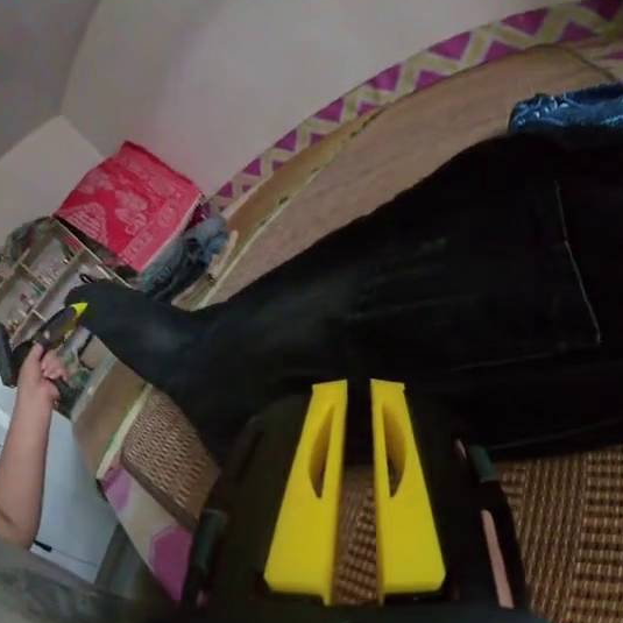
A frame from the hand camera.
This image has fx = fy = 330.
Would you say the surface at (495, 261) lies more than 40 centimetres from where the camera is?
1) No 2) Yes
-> 1
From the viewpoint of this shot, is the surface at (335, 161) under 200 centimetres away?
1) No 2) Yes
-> 2
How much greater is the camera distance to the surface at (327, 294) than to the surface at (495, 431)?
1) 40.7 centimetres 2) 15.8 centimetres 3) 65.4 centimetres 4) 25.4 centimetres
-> 4
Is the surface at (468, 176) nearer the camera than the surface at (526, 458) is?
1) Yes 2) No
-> 2
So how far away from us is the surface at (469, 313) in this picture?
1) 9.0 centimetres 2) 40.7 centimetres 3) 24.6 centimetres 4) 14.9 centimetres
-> 3
